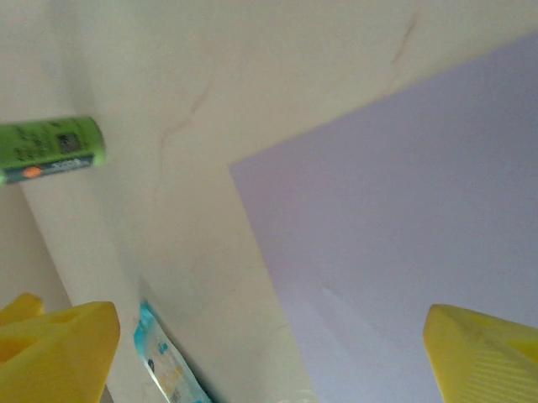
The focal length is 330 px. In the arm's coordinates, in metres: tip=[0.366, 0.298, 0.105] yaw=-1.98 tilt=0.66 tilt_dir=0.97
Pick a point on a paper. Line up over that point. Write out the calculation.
Paper: pixel (403, 227)
Where the gripper would land: (386, 217)
Gap right in the image ≈ 0.009 m
Gap up in the image ≈ -0.003 m
Image right, in the arm's axes = (cos(yaw), sin(yaw)) = (cos(-1.98), sin(-1.98)) = (-0.398, -0.917)
Image up, in the arm's axes = (-sin(yaw), cos(yaw)) = (0.917, -0.398)
Move = gap right · image right + gap up · image up = 0.009 · (-0.398, -0.917) + (-0.003) · (0.917, -0.398) = (-0.006, -0.007) m
New position = tip + move = (0.366, 0.298) + (-0.006, -0.007) = (0.360, 0.291) m
Distance to move = √((-0.006)² + (-0.007)²) = 0.009 m
Lined up before moving (within 0.02 m)? 0.009 < 0.02, so yes
